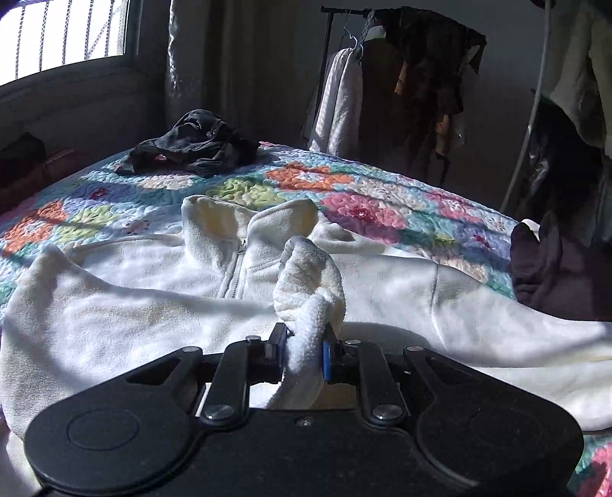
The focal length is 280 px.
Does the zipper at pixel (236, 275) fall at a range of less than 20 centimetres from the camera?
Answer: no
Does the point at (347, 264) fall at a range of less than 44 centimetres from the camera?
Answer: yes
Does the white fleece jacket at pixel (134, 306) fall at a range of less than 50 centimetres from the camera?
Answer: yes
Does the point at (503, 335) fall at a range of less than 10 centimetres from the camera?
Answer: no
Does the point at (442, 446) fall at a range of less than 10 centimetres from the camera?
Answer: yes
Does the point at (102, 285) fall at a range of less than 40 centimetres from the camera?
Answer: yes
